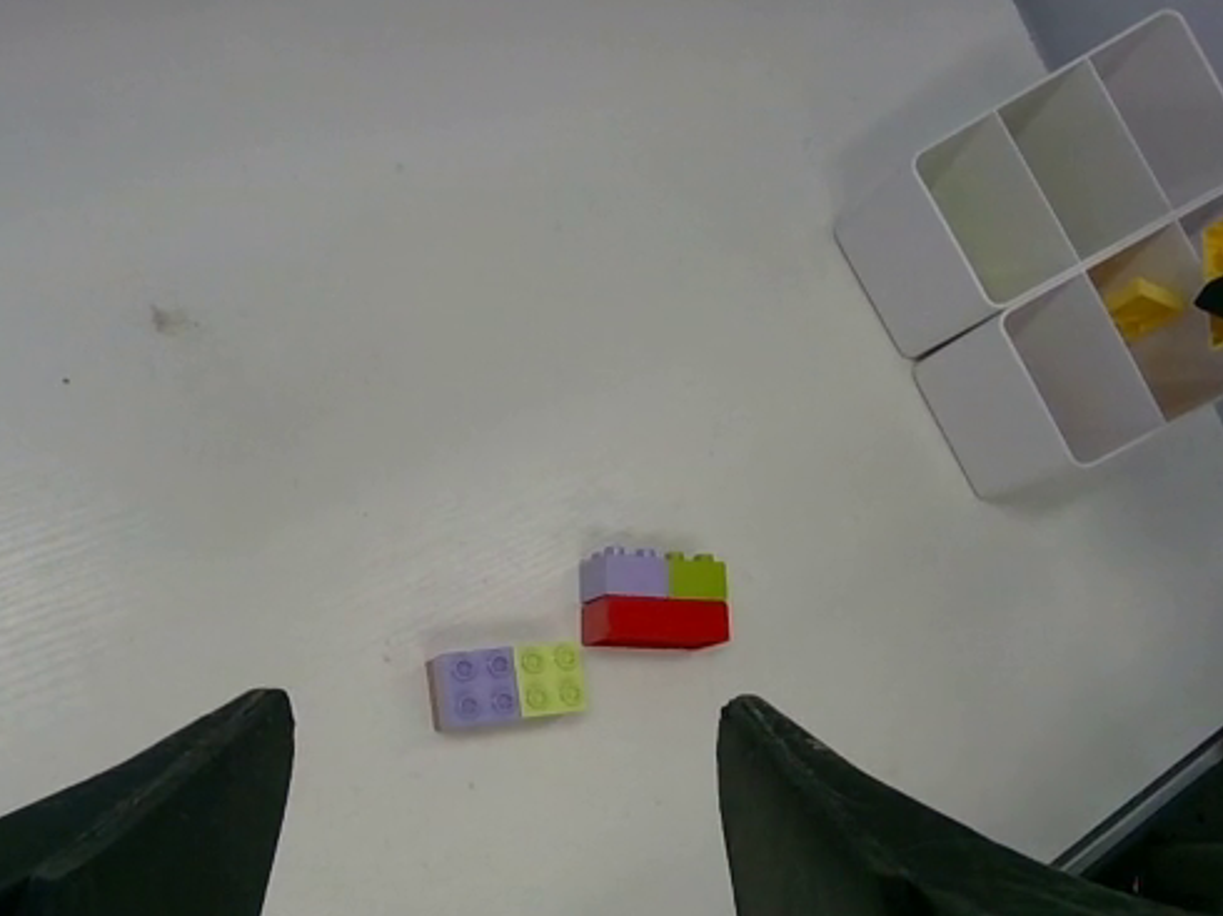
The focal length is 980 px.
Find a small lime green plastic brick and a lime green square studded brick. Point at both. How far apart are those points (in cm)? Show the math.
Small lime green plastic brick: at (697, 575), depth ≈ 46.0 cm
Lime green square studded brick: at (552, 685), depth ≈ 42.9 cm
Gap in the image plane ≈ 8.4 cm
Depth gap = 46.0 - 42.9 = 3.1 cm
Total distance = sqrt(gap in the image plane^2 + depth gap^2) = sqrt(8.4^2 + 3.1^2) = 9.0 cm
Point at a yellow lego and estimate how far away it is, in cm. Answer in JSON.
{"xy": [1146, 305], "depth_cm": 52.1}
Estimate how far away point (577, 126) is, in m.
0.521
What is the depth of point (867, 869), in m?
0.083
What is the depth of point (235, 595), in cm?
41.8
